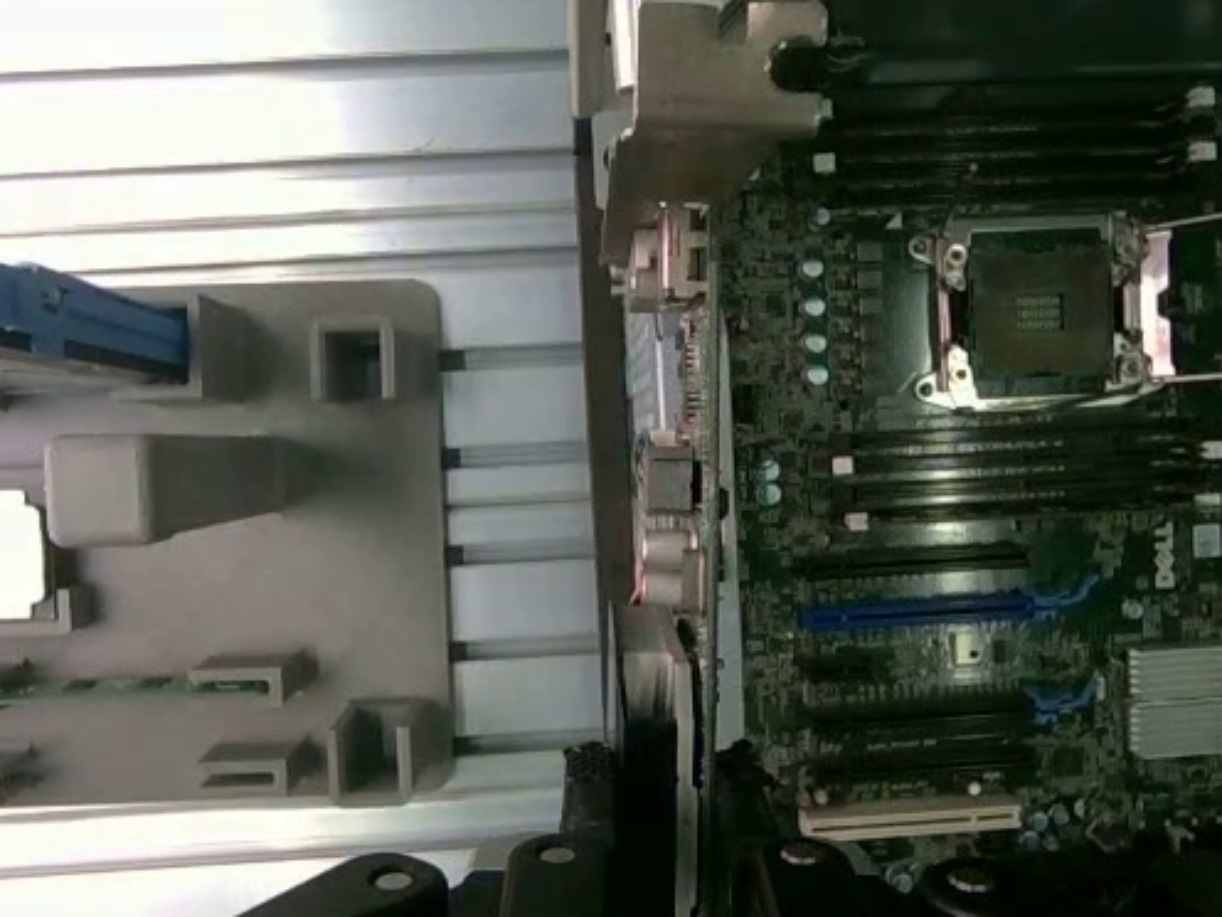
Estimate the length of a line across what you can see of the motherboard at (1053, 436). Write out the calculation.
Physical span ≈ 30.3 cm
Opposite edges: (1045, 90), (1063, 844)
Span in the image = √((1063 - 1045)² + (844 - 90)²) = 754 px
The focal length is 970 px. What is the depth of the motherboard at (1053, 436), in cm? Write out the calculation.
Depth = focal length × physical span / span in the image = 970 × 30.3 / 754 = 39.0 cm
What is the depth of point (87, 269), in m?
0.392
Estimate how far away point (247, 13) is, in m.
0.389
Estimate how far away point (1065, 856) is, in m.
0.386
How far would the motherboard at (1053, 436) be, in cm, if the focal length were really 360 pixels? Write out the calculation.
Depth = focal length × physical span / span in the image = 360 × 30.3 / 754 = 14.5 cm
